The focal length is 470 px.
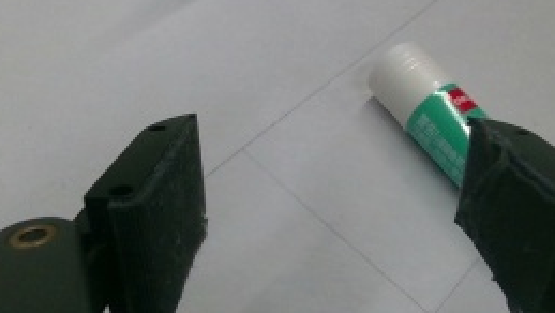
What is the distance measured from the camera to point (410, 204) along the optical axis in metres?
0.17

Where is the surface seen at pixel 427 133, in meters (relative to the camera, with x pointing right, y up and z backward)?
(0.055, 0.008, -0.169)

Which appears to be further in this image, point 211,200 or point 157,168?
point 211,200

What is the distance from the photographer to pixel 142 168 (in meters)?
0.09

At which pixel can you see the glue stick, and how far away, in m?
(421, 99), 0.170 m

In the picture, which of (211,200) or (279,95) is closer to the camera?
(211,200)

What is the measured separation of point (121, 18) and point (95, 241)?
16.7cm

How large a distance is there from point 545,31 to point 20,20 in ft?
0.81

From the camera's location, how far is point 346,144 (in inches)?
7.28

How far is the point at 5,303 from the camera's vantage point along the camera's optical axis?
63 mm

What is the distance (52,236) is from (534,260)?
0.08 metres

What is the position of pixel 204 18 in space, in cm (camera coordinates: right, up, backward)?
(-3.3, 6.4, -22.4)

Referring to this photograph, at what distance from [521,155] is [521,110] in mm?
124

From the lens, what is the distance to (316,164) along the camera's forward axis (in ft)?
0.59

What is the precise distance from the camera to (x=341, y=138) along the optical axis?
18.7 centimetres

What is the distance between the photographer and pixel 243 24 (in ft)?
0.73

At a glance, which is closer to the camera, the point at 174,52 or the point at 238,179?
the point at 238,179

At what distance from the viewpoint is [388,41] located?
0.22 metres
